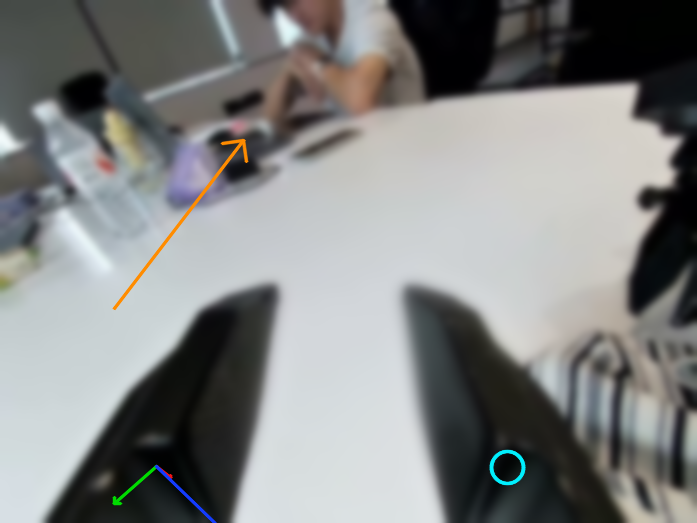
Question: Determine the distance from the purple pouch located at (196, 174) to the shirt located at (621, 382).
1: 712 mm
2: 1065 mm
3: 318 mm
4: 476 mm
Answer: 1

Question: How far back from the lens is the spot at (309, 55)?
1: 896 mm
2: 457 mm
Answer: 1

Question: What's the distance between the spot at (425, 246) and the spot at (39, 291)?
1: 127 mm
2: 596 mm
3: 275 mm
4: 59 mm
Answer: 2

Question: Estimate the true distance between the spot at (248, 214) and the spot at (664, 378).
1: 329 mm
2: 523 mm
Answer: 2

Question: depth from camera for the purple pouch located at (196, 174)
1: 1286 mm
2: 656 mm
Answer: 2

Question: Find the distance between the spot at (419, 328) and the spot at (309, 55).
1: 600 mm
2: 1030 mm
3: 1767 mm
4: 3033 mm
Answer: 2

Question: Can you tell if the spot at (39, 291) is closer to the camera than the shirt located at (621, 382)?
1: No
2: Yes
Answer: 1

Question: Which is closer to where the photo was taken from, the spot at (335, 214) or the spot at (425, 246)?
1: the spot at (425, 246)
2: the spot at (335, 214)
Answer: 1

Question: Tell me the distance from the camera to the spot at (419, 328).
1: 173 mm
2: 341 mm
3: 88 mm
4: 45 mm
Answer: 3

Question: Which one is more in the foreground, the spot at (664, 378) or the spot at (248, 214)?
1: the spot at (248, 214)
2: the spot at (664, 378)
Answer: 2

